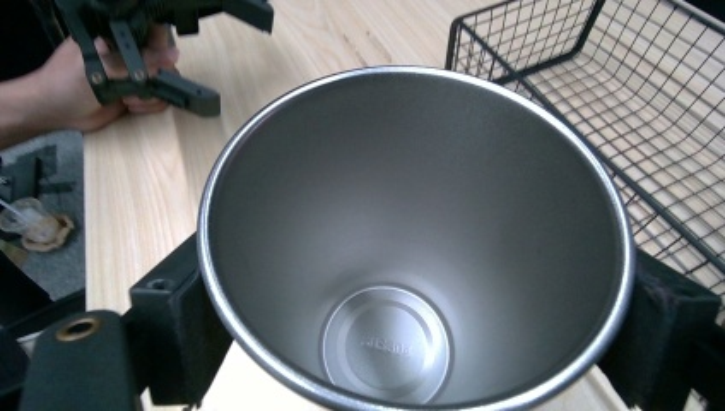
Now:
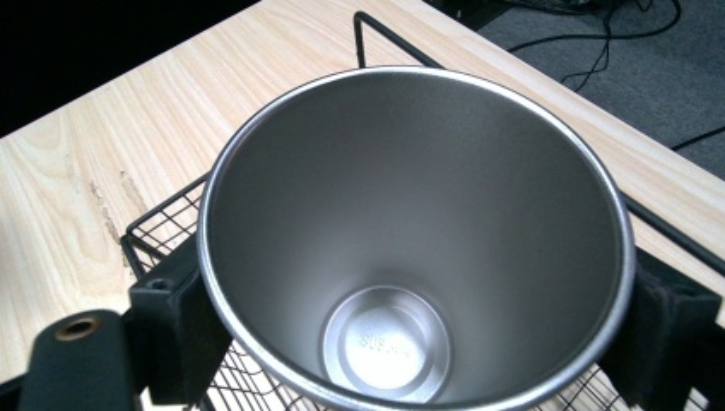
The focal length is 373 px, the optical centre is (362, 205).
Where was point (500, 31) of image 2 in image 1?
hidden
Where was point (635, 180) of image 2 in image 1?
out of view
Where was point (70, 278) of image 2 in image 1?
hidden
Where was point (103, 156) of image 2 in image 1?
[351, 21]
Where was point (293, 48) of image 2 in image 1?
out of view
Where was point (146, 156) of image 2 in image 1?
[385, 26]
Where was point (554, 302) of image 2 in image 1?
on the gripper
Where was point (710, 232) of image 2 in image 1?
out of view
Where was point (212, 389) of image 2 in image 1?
hidden
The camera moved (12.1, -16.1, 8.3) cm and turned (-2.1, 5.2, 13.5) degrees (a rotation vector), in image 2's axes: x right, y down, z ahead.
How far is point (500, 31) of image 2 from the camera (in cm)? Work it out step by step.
Same point in image 1: hidden, so can't triangulate
Estimated depth: about 131.2 cm
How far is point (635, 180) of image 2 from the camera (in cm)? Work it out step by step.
Same point in image 1: out of view, so can't triangulate
Estimated depth: about 24.6 cm
